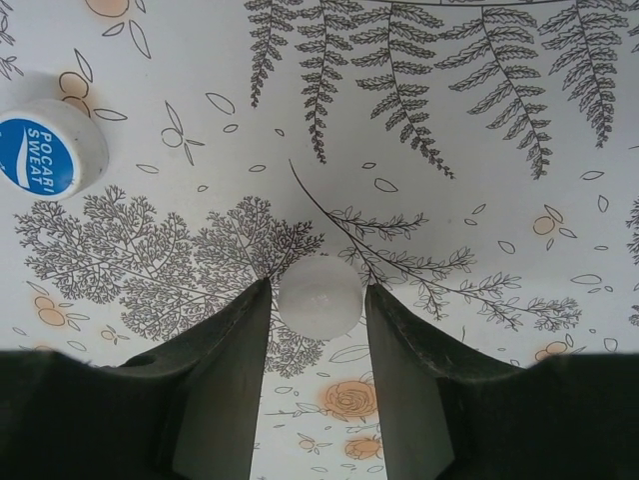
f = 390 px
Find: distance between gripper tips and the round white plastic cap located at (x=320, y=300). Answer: 1.1 cm in a straight line.
